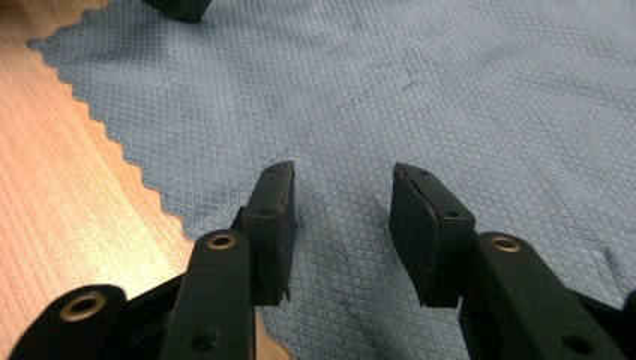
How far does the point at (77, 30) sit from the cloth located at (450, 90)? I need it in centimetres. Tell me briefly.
17.2 centimeters
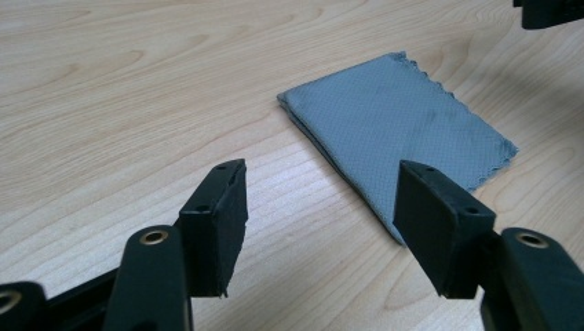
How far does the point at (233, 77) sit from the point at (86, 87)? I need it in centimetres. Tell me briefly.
9.2 centimeters
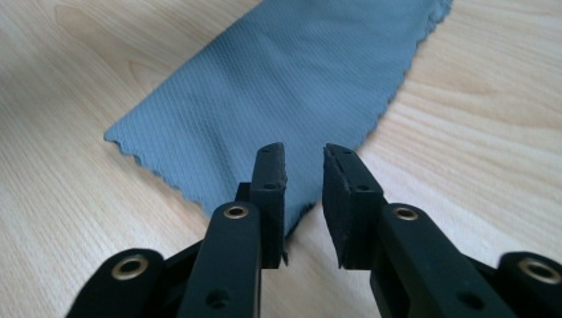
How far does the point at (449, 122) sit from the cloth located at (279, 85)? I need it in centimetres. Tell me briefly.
9.9 centimeters
